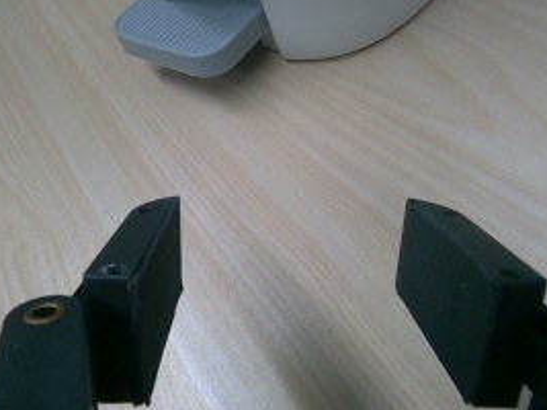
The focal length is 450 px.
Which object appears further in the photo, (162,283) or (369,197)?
(369,197)

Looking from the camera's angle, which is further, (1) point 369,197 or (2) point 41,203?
(2) point 41,203

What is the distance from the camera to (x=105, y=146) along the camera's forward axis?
19.5 cm

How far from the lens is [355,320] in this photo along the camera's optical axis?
0.435 feet

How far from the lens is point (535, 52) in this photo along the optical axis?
0.165 m

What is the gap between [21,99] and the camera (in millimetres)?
229

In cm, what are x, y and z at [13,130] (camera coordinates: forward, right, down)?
(21.7, -13.3, -3.8)

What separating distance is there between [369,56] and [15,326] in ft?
0.536

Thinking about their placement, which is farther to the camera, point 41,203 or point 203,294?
point 41,203

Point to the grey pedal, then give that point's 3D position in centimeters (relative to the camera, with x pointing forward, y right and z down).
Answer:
(187, 29), at (17.5, -3.5, -7.0)

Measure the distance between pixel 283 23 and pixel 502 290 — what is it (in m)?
0.135

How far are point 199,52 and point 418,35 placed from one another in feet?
0.292

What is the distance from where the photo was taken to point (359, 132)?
0.166 meters

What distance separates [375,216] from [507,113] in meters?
0.058

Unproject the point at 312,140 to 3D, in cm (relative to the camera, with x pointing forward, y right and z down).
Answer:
(16.9, 1.4, -2.4)

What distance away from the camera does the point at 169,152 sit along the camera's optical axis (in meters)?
0.184

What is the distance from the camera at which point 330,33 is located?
0.173 meters

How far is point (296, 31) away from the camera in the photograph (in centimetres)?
17.4
